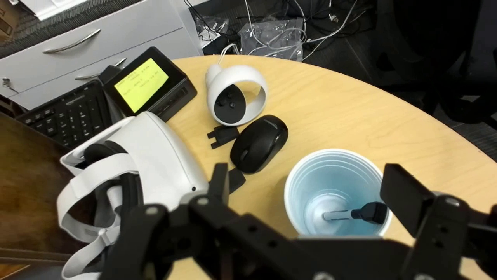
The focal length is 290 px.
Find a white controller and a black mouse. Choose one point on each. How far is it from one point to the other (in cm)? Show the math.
White controller: at (236, 93), depth ≈ 44.5 cm
Black mouse: at (259, 144), depth ≈ 39.7 cm
Difference in the image plane ≈ 8.6 cm
Depth difference = 44.5 − 39.7 = 4.8 cm
Total distance = √(difference in the image plane² + depth difference²) = √(8.6² + 4.8²) = 9.8 cm
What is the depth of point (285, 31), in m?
1.41
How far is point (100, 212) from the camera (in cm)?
40.5
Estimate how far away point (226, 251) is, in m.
0.09
